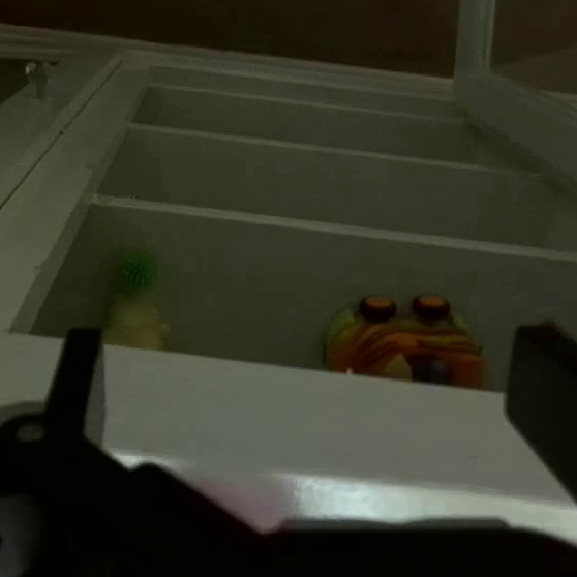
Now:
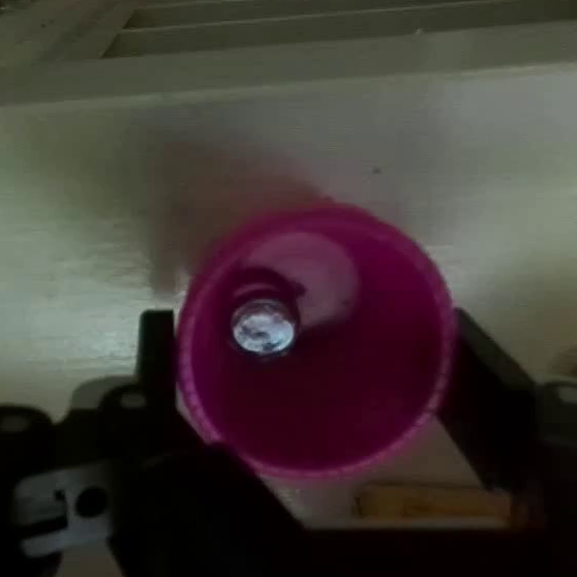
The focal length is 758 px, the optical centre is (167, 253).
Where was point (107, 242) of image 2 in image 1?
hidden
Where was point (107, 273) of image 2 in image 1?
hidden
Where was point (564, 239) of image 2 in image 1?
out of view
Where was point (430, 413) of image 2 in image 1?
moved
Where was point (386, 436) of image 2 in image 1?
out of view
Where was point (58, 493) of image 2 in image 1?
on the gripper
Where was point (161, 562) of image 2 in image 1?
on the gripper
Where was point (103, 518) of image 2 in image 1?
on the gripper
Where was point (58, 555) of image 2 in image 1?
on the gripper
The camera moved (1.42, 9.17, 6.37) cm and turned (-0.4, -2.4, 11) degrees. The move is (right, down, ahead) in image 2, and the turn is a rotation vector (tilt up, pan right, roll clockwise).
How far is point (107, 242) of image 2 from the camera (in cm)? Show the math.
In image 1: hidden, so can't triangulate
Depth by eye ≈ 17.8 cm
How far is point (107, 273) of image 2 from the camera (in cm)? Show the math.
In image 1: hidden, so can't triangulate
Depth by eye ≈ 18.2 cm
